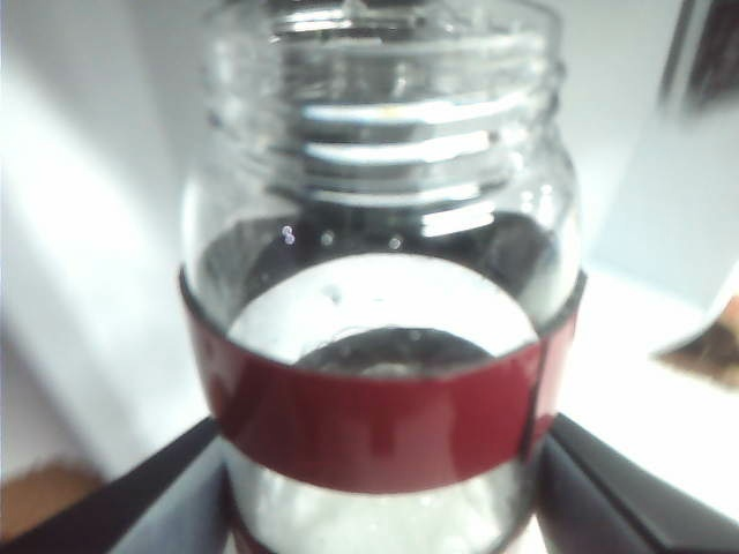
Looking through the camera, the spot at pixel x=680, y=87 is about 0.22 metres away.
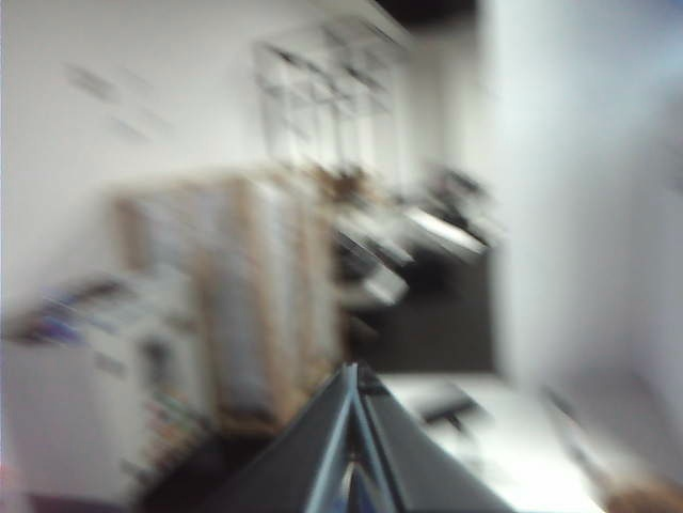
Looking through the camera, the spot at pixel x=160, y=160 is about 2.36 metres away.
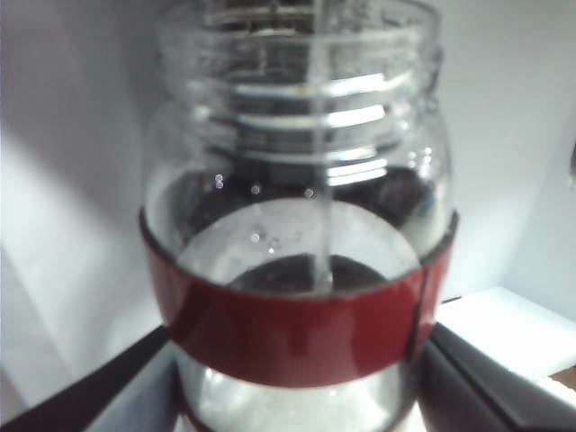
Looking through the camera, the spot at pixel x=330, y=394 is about 0.06 metres away.
